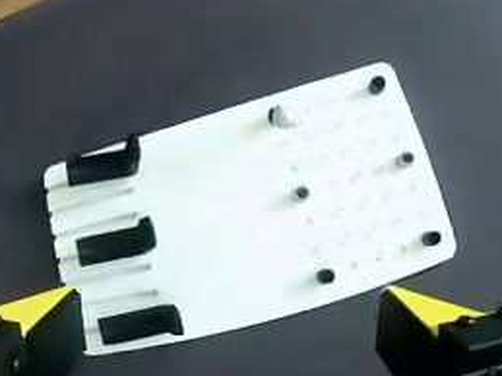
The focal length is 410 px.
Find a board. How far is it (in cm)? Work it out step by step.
Pixel: (251, 206)
Endpoints: (212, 112), (277, 318)
Size in pixels = sqrt((277 - 212)^2 + (318 - 112)^2) = 216 px
Real size ≈ 16.1 cm
Depth = focal length * real size / size in pixels = 410 * 16.1 / 216 = 30.6 cm
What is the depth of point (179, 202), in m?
0.30
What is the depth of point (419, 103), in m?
0.30
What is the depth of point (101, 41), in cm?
35.6
